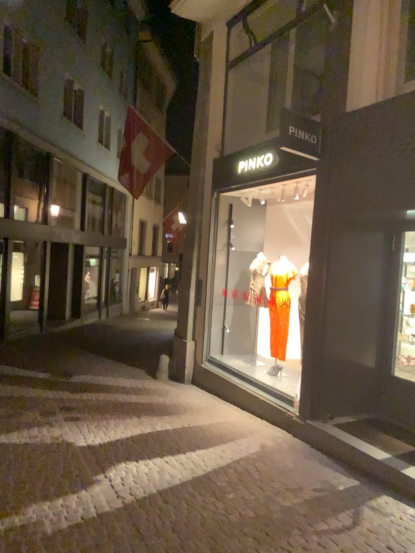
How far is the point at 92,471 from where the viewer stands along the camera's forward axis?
413cm

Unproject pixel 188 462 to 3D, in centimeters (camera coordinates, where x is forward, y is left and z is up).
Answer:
(436, 18, -181)

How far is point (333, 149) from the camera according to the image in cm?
494

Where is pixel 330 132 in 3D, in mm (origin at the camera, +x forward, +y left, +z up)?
(4984, -1339, 1497)

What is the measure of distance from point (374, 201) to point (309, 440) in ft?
8.51

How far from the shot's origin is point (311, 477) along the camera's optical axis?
409 centimetres

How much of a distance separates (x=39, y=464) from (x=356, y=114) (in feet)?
15.0

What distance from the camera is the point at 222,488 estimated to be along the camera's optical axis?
152 inches

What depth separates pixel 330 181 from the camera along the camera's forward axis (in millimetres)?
4961

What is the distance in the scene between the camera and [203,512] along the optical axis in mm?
3449

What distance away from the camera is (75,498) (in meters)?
3.61

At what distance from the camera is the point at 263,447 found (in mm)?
4773

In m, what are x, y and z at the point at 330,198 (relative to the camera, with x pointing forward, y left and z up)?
(4.97, -1.33, 0.77)

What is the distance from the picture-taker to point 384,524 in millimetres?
3301
